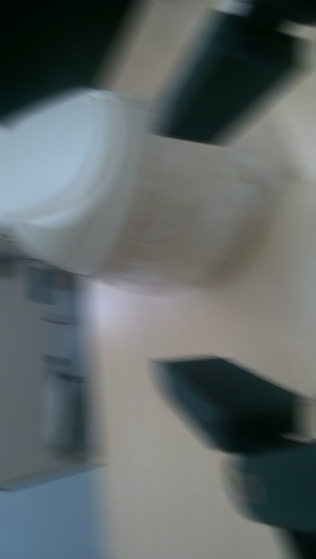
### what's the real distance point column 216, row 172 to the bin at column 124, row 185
Around 3.1in.

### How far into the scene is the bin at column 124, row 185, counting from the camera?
Around 6.5in.

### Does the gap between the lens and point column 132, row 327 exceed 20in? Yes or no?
No.

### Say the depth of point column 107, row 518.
Around 14.8in.

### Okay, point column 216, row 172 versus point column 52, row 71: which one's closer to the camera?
Point column 216, row 172.

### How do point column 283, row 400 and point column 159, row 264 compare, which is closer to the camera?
Point column 283, row 400.

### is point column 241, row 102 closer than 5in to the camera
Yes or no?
Yes.

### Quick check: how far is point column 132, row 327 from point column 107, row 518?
Around 10.0in.

